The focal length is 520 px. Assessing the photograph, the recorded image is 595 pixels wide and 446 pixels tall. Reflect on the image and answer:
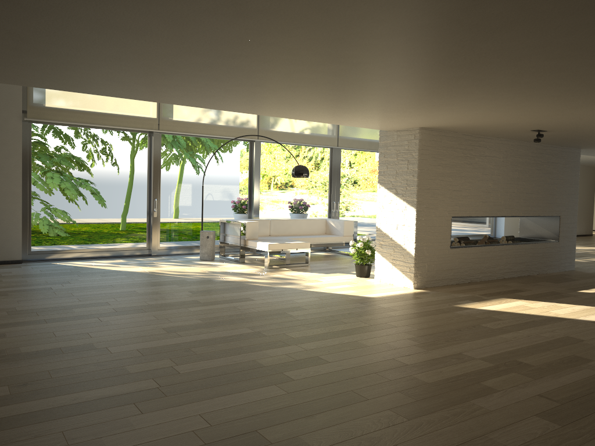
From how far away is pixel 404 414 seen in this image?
8.76 ft

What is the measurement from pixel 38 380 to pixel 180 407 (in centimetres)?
96

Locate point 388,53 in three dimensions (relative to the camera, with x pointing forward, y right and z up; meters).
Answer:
(2.99, 0.53, 0.94)

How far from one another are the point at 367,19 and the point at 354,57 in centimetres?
69

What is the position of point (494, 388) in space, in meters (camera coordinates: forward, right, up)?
(3.06, 1.17, -1.02)

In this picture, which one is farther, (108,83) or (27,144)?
(27,144)

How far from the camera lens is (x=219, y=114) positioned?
9050 mm

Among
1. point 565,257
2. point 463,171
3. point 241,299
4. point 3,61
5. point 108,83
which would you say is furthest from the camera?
point 565,257

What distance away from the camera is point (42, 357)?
3.40 meters

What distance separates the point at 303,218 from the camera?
31.6 feet

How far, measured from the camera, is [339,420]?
2.58 meters

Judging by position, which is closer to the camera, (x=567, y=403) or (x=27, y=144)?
(x=567, y=403)

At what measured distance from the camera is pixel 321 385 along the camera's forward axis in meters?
3.04

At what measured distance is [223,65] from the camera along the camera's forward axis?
11.1 ft

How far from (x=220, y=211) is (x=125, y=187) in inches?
68.0

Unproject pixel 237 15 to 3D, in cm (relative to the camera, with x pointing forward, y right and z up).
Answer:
(241, -28, 94)

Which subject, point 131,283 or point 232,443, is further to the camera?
point 131,283

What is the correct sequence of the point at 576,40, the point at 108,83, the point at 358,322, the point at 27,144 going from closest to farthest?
1. the point at 576,40
2. the point at 108,83
3. the point at 358,322
4. the point at 27,144

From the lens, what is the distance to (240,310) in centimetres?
490

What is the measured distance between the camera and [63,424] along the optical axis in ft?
8.04

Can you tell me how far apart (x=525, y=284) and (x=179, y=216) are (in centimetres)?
554

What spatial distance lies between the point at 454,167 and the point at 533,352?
126 inches

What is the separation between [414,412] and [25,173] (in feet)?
22.7
